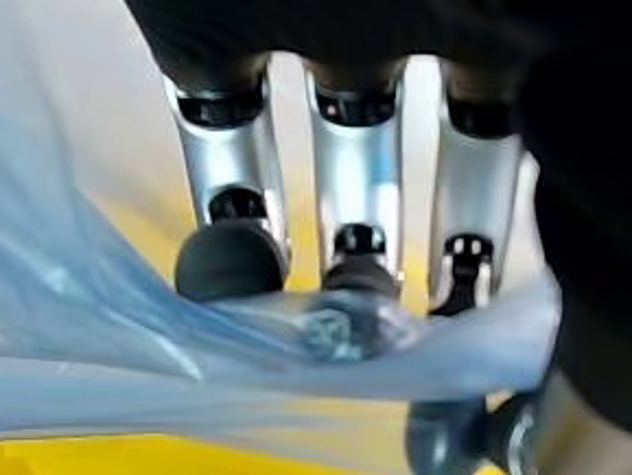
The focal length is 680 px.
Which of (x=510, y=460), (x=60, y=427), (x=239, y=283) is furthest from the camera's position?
(x=60, y=427)

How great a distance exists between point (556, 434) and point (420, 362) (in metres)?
0.04

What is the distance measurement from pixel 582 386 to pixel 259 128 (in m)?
0.09

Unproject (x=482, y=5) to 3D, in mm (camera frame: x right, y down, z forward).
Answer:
(14, -19, 59)

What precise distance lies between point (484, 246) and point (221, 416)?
66 millimetres

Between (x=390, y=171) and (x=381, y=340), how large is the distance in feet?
0.14

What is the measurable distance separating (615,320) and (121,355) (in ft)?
0.39

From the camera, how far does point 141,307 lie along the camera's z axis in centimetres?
15.5

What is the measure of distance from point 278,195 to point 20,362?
0.07 meters

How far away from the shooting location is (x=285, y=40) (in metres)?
0.09

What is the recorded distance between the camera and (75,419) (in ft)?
0.55

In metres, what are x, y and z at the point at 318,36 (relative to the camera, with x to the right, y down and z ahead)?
(0.001, -0.023, 0.089)

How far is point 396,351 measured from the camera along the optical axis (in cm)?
12.0

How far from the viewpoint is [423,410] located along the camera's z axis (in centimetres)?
11.9

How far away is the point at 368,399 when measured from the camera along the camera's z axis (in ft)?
0.41

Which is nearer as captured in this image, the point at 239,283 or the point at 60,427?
the point at 239,283

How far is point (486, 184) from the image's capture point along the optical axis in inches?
4.97

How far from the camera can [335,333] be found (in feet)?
0.41

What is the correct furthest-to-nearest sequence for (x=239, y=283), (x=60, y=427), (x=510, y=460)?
(x=60, y=427), (x=239, y=283), (x=510, y=460)

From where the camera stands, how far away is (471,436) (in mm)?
112

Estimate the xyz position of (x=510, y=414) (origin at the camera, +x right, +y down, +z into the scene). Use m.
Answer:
(0.030, 0.028, 0.103)
